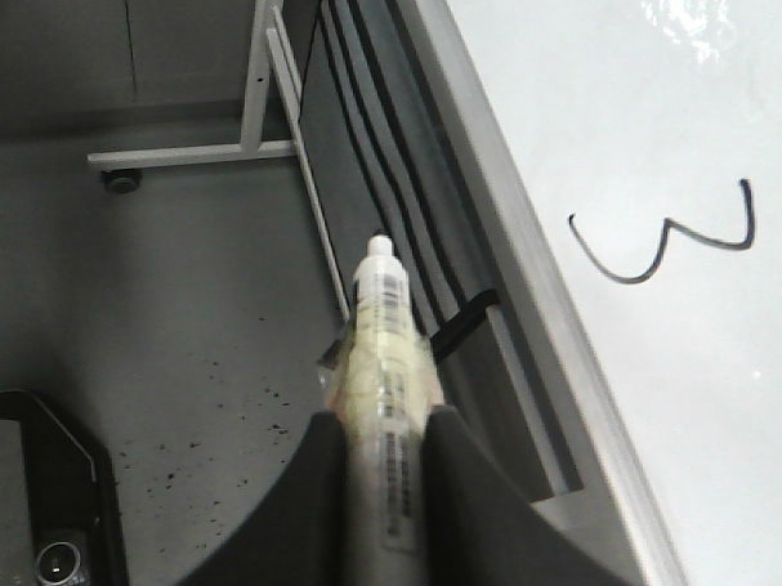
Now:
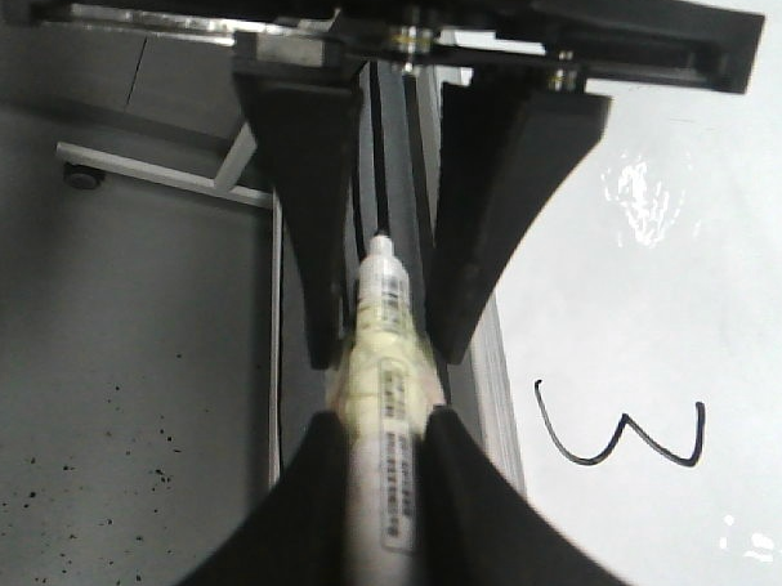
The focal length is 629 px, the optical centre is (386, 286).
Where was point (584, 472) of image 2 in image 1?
[637, 290]
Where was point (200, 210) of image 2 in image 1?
[237, 179]
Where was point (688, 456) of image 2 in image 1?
[742, 239]
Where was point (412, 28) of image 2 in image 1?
moved
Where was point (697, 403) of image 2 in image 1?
[740, 181]
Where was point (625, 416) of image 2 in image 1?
[667, 221]
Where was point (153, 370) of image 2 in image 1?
[241, 338]
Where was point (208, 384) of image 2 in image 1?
[294, 338]
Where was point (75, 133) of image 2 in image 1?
[99, 141]
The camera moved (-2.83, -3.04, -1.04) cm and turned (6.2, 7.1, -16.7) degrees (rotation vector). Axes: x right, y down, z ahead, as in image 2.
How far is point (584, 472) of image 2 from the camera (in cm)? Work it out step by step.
In image 1: (637, 290)
Lens distortion: small
With the camera's turn undone = (637, 290) rotated by (-6.2, -7.1, 16.7) degrees = (533, 415)
Parallax in y = 415 − 472 = -57 px
Pixels from centre = 415 − 286 = 129 px
Depth = (focal length × move down − pixels from centre × move ahead) / parallax = (629 × (-3.04) − 129 × (-1.04)) / (-57) = (-1912.16 − (-134.16)) / (-57) = -1778 / (-57) = 31.2 cm
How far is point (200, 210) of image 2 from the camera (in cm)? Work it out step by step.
In image 1: (237, 179)
Lens distortion: small
With the camera's turn undone = (237, 179) rotated by (-6.2, -7.1, 16.7) degrees = (184, 194)
Parallax in x = 184 − 200 = -16 px
Pixels from centre = 184 − 386 = -202 px
Depth = (focal length × move right − pixels from centre × move ahead) / parallax = (629 × (-2.83) − (-202) × (-1.04)) / (-16) = (-1780.07 − 210.08) / (-16) = -1990.15 / (-16) = 124.4 cm
